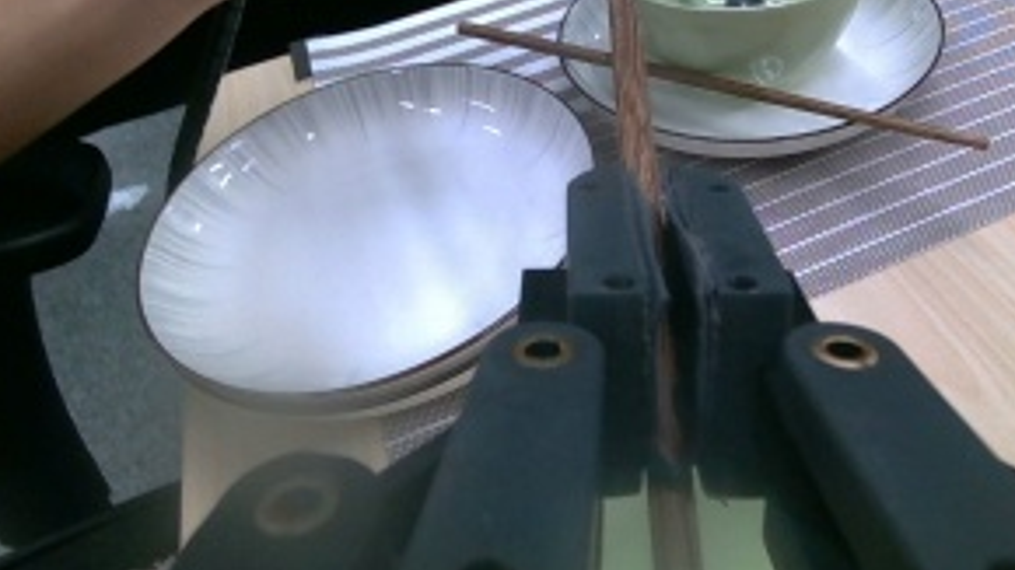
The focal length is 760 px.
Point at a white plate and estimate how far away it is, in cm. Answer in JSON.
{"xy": [351, 232], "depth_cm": 32.7}
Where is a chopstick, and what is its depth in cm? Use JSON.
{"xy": [495, 33], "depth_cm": 38.2}
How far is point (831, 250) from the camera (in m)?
0.300
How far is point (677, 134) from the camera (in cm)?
32.7
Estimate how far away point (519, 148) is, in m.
0.342
